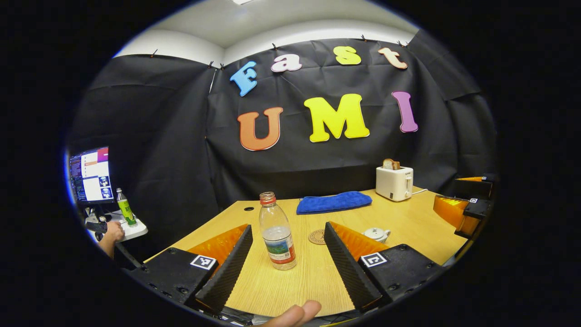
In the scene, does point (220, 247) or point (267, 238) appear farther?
point (267, 238)

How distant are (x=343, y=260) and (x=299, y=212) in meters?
0.510

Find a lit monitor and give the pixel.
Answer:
[91, 175]

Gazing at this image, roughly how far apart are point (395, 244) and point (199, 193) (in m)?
0.975

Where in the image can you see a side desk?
[134,230]

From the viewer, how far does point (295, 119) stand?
0.771 metres

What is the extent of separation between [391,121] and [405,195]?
0.457m

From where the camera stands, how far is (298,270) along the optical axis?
23.4 centimetres

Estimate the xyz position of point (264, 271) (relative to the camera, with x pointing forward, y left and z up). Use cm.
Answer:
(23.2, 5.5, -26.7)

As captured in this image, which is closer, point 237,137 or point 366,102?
point 366,102

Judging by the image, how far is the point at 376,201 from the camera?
0.552 m

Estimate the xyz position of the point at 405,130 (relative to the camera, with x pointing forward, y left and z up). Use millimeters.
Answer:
(593, -649, 221)

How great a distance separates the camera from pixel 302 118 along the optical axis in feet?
2.500

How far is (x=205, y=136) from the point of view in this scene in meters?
0.840

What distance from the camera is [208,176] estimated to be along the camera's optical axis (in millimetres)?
827

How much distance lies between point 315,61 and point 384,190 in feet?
3.229

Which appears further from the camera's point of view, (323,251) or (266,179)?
(266,179)

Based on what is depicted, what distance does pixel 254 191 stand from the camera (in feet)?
2.748

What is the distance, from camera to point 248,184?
83.3 centimetres
